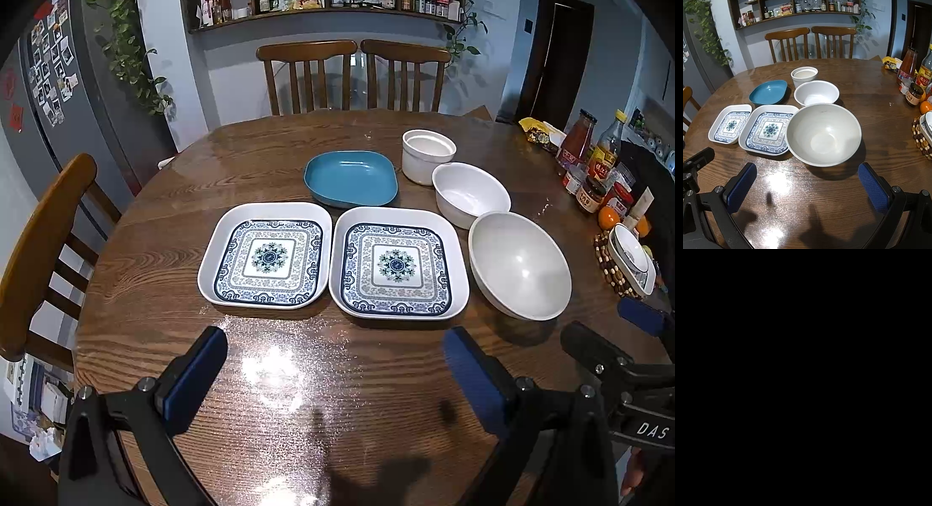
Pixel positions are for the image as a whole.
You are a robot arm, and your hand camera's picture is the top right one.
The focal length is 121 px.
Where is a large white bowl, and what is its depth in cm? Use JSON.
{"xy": [823, 134], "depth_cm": 26.5}
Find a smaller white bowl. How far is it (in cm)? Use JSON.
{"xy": [816, 93], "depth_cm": 34.5}
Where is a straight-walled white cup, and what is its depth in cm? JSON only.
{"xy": [804, 74], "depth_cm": 37.0}
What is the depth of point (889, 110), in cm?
30.2
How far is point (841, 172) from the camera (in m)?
0.218
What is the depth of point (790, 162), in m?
0.241
